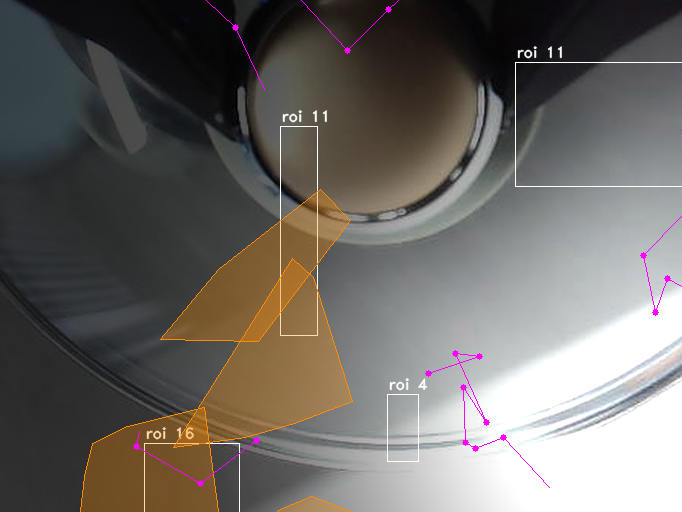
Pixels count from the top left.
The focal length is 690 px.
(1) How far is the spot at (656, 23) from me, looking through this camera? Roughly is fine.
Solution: The camera is separated from the spot at (656, 23) by 9 centimetres.
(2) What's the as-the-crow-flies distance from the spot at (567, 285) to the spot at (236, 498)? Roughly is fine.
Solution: Taking depth into account, the spot at (567, 285) and the spot at (236, 498) are 45 centimetres apart.
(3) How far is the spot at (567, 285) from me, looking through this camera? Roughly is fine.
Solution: Seen from the camera, the spot at (567, 285) lies at a depth of 68 centimetres.
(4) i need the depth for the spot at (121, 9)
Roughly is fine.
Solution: From the lens, the spot at (121, 9) is about 9 centimetres away.
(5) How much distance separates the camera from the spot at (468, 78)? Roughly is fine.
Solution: The range from the camera to the spot at (468, 78) is 10 centimetres.
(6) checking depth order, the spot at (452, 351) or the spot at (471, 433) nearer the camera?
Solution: Of the spot at (471, 433) and the spot at (452, 351), the one nearer the lens is the spot at (471, 433).
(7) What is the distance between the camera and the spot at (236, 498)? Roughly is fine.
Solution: Relative to the camera, the spot at (236, 498) sits at a depth of 82 centimetres.
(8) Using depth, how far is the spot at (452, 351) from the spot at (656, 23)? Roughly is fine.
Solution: The Euclidean distance from the spot at (452, 351) to the spot at (656, 23) measures 65 centimetres.
